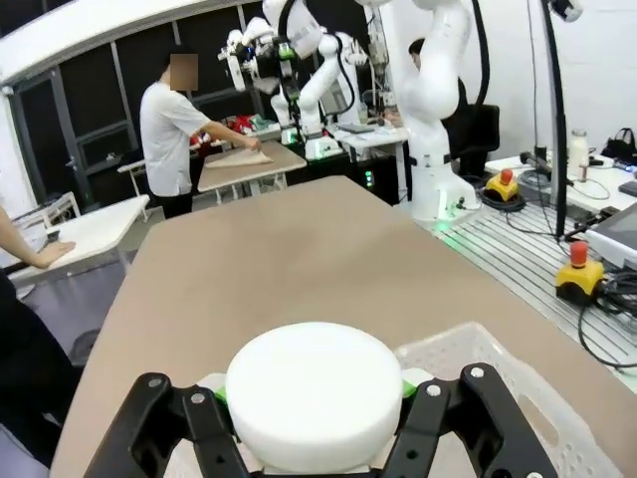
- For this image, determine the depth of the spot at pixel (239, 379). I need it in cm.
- The camera's distance to the spot at pixel (239, 379) comes out to 11 centimeters.
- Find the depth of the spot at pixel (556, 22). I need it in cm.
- Judging by eye, the spot at pixel (556, 22) is 194 centimeters from the camera.
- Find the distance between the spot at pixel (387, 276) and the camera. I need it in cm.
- In this image, the depth of the spot at pixel (387, 276) is roughly 52 centimeters.
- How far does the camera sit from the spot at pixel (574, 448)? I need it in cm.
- In this image, the depth of the spot at pixel (574, 448) is roughly 16 centimeters.
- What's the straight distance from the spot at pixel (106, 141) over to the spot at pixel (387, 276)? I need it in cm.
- Taking depth into account, the spot at pixel (106, 141) and the spot at pixel (387, 276) are 535 centimeters apart.
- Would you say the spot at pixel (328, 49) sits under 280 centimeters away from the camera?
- yep
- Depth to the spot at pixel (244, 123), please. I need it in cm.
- Seen from the camera, the spot at pixel (244, 123) lies at a depth of 405 centimeters.
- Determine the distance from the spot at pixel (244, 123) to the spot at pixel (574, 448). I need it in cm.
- The spot at pixel (244, 123) and the spot at pixel (574, 448) sit about 432 centimeters from each other.
